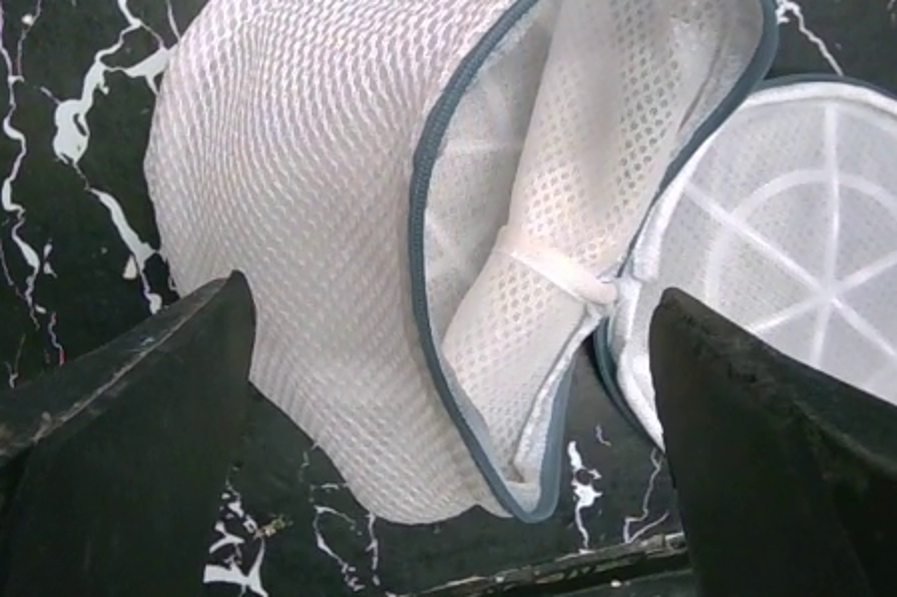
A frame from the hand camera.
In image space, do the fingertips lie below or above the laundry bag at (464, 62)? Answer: The fingertips appear below the laundry bag at (464, 62) in the picture.
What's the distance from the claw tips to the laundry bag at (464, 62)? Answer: Close to 1.8 in.
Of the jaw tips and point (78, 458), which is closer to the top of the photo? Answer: The jaw tips are nearer the top of the photo than point (78, 458).
